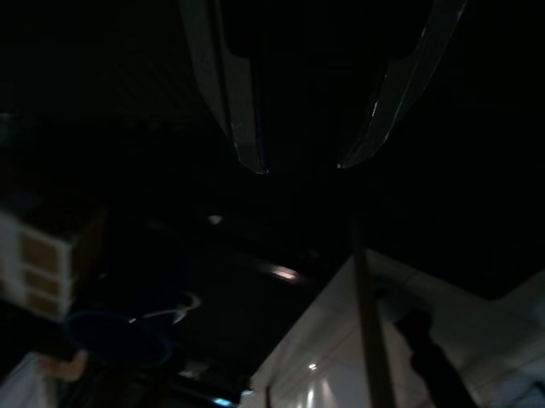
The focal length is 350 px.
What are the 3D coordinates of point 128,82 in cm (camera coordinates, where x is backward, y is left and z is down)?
(-15.1, 6.3, -5.2)

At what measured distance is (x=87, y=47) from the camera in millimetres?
123

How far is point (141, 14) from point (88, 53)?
0.03 meters

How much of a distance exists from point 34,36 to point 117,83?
33 millimetres

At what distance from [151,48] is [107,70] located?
2.8 cm

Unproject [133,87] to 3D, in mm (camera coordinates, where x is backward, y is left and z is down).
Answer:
(-161, 65, -53)

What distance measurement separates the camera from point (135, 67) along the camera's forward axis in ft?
0.42

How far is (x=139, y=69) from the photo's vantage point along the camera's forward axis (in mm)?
130

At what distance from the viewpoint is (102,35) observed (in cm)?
11.9

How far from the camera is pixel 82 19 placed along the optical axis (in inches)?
4.79

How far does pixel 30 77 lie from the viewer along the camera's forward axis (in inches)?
5.81

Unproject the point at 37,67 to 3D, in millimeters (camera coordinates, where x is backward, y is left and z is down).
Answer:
(-135, 92, -52)

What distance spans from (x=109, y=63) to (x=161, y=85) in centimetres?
4.6

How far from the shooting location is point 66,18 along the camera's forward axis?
123 mm

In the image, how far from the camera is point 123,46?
12.1cm

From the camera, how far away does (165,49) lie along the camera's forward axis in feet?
0.40
